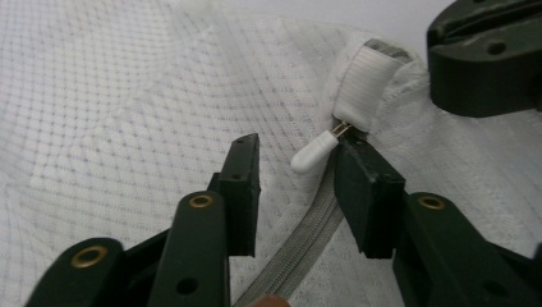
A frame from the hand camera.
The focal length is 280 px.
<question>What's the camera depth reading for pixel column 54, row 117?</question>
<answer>0.162 meters.</answer>
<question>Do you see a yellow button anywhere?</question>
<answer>Nope.</answer>
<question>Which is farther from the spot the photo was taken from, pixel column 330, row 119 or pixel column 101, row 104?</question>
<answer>Pixel column 101, row 104.</answer>
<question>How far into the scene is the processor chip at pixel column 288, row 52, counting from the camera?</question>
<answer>Not visible.</answer>
